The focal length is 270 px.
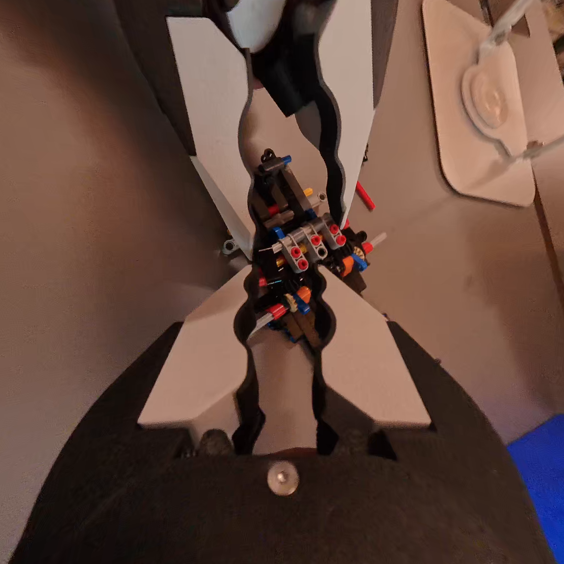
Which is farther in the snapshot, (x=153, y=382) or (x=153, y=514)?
(x=153, y=382)

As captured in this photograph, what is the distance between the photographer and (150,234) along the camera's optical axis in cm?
16.0

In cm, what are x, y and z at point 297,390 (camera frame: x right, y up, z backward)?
(1.1, -7.5, -17.9)

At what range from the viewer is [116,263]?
15.0 centimetres

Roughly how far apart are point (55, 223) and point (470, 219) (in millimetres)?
348

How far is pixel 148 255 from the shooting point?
0.16m

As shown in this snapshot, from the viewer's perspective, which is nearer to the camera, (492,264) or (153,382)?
(153,382)

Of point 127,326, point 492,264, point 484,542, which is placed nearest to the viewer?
point 484,542

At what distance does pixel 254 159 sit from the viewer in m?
0.20

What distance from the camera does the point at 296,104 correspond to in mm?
132

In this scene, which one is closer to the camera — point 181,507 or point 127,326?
point 181,507

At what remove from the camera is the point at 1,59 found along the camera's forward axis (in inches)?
5.74

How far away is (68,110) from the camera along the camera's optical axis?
6.06 inches

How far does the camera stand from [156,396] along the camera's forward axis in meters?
0.07

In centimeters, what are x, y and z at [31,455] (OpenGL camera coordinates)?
(-11.7, -8.2, -12.3)

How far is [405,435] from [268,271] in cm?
11.0

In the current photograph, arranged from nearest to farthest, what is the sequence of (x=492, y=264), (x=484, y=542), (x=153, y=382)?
1. (x=484, y=542)
2. (x=153, y=382)
3. (x=492, y=264)

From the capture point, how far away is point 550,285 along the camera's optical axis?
325mm

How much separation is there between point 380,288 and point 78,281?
0.20m

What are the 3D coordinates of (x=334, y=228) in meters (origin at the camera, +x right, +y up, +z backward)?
(0.033, 0.033, -0.167)

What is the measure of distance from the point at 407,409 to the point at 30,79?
232 mm

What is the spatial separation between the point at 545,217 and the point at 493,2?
11.50 inches

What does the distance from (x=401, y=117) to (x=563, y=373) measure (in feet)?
1.15
